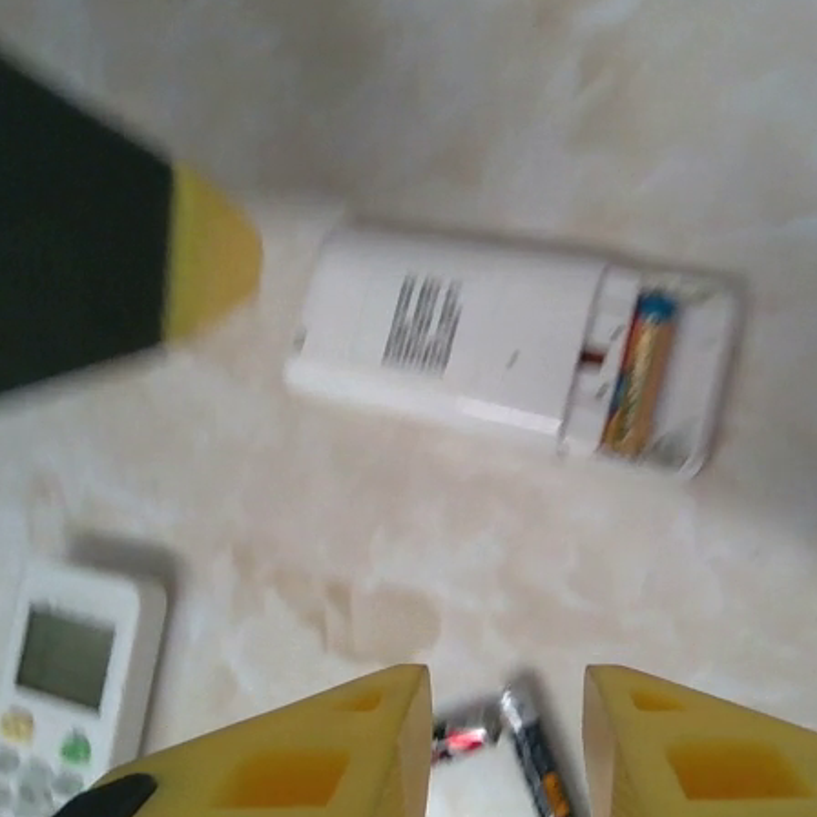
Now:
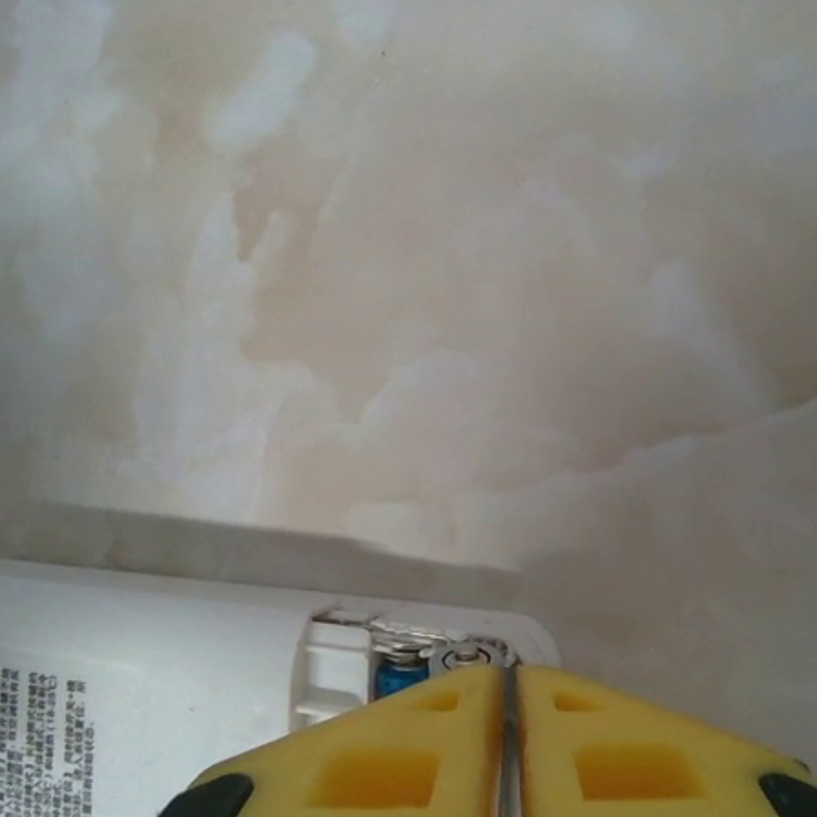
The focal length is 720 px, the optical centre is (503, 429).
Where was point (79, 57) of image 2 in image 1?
out of view
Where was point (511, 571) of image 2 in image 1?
[713, 273]
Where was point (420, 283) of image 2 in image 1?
[689, 120]
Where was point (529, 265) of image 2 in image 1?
[756, 119]
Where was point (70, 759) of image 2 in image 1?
[442, 325]
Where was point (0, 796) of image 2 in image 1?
[390, 344]
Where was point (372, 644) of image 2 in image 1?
[640, 283]
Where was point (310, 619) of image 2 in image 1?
[605, 267]
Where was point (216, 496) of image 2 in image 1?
[533, 220]
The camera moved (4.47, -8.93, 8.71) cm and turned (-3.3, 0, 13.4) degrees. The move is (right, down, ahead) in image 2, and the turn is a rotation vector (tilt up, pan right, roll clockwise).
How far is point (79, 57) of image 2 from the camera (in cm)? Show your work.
Same point in image 1: out of view, so can't triangulate
Depth by eye ≈ 14.6 cm
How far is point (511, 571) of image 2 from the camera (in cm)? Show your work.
Same point in image 1: (713, 273)
Lens distortion: small
Corrected for the turn = (713, 273) rotated by (3.3, 0, -13.4) degrees = (669, 184)
Parallax in y = 184 − 571 = -387 px
Pixels from centre = 184 − 429 = -245 px
Depth = (focal length × move down − pixels from centre × move ahead) / parallax = (720 × (-8.93) − (-245) × 8.71) / (-387) = (-6429.6 − (-2133.95)) / (-387) = -4295.65 / (-387) = 11.1 cm
